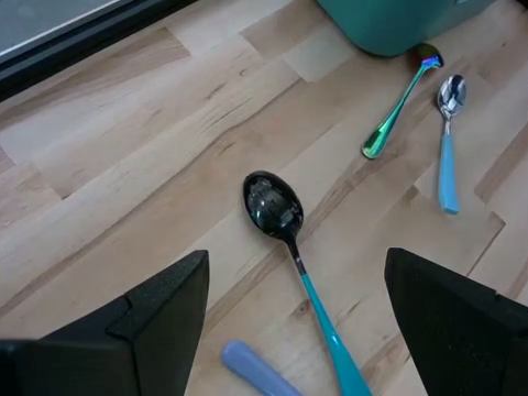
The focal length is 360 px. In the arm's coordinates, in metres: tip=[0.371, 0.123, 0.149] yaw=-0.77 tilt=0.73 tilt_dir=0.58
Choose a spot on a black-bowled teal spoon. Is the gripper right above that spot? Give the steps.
Black-bowled teal spoon: pixel (290, 235)
Spot straight below the gripper: (237, 305)
Error right in the image ~ 0.038 m
Error up in the image ~ 0.050 m
Image right, in the arm's axes = (cos(yaw), sin(yaw)) = (cos(-0.77), sin(-0.77)) = (0.718, -0.696)
Image up, in the arm's axes = (-sin(yaw), cos(yaw)) = (0.696, 0.718)
Move = error right * image right + error up * image up = 0.038 * (0.718, -0.696) + 0.050 * (0.696, 0.718) = (0.062, 0.009) m
Goal = tip + move = (0.371, 0.123) + (0.062, 0.009) = (0.433, 0.132) m
Length of the move = sqrt(0.062**2 + 0.009**2) = 0.063 m
Lined up (within 0.02 m)? 0.063 >= 0.02, so no
